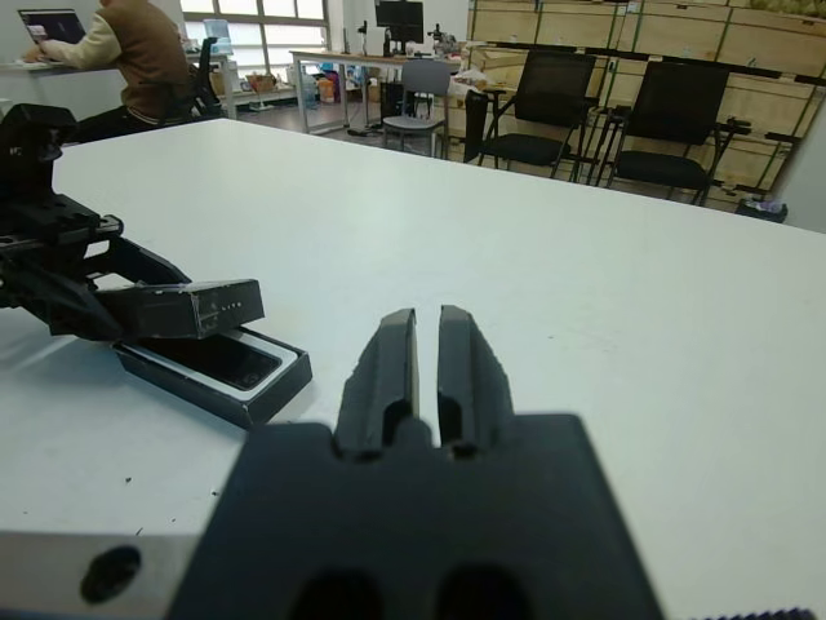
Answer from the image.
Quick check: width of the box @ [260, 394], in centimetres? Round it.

5 cm.

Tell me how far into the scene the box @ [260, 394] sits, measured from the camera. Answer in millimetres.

199 mm.

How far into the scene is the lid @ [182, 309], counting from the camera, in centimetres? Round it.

21 cm.

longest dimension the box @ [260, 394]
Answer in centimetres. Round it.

10 cm.

